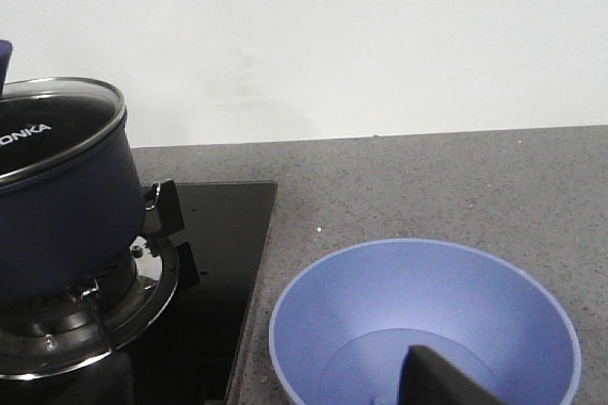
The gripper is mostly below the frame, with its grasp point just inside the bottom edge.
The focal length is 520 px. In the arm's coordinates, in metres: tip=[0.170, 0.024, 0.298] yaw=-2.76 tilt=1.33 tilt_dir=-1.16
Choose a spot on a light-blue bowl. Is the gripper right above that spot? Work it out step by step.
Light-blue bowl: at (373, 309)
Spot straight below the gripper: below the picture
Gap right in the picture ≈ 0.049 m
Gap up in the picture ≈ 0.175 m
Picture right, in the arm's axes = (cos(yaw), sin(yaw)) = (cos(-2.76), sin(-2.76)) = (-0.928, -0.372)
Picture up, in the arm's axes = (-sin(yaw), cos(yaw)) = (0.372, -0.928)
Move = gap right * picture right + gap up * picture up = 0.049 * (-0.928, -0.372) + 0.175 * (0.372, -0.928) = (0.020, -0.181) m
Goal = tip + move = (0.170, 0.024) + (0.020, -0.181) = (0.190, -0.157) m
Length of the move = sqrt(0.020^2 + (-0.181)^2) = 0.182 m
Lined up (within 0.02 m)? 0.182 >= 0.02, so no
